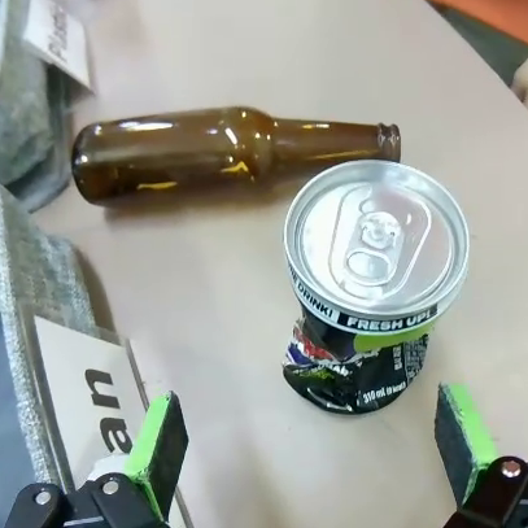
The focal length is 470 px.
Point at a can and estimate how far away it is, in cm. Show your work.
Pixel: (375, 230)
Edges: (293, 286), (459, 288)
Apparent size = √((459 − 293)² + (288 − 286)²) = 166 px
Actual size ≈ 4.7 cm
Depth = focal length × actual size / apparent size = 470 × 4.7 / 166 = 13.3 cm
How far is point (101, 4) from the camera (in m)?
0.406
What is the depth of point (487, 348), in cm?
24.1
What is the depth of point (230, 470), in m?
0.229
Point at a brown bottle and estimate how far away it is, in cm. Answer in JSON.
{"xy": [158, 155], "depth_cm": 25.5}
